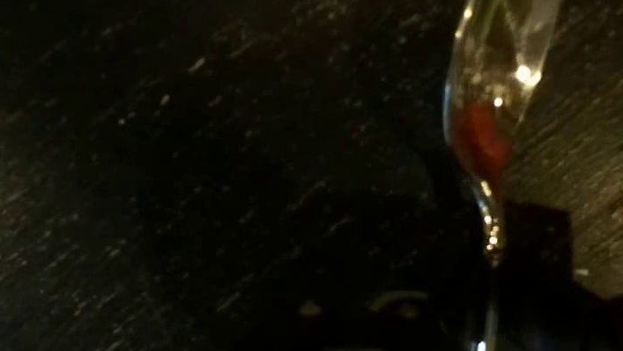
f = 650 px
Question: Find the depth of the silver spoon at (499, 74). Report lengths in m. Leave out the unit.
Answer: 0.157

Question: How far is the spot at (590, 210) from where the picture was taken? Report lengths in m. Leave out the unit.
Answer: 0.163

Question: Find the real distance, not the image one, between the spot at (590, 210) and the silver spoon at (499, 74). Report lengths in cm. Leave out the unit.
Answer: 4.4

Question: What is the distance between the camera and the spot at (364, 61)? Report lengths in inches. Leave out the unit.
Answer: 6.2

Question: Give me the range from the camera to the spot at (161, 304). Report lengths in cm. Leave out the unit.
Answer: 16.9

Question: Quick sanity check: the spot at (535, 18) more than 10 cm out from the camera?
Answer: yes

